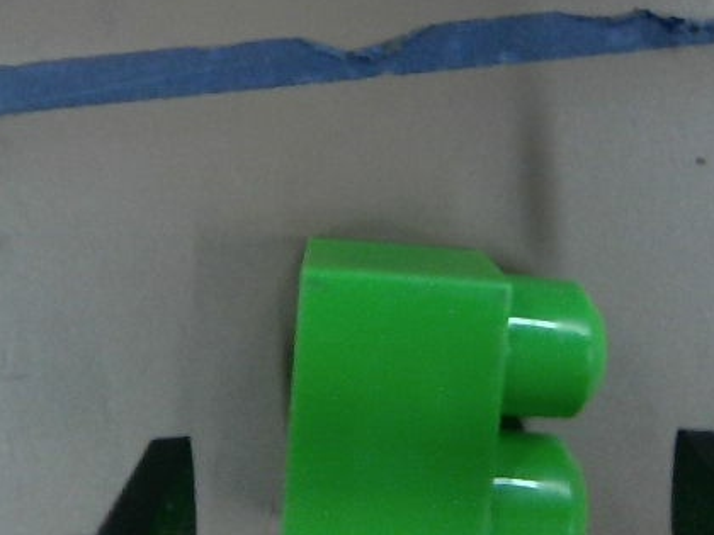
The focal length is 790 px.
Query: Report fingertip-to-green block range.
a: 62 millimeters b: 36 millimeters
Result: b
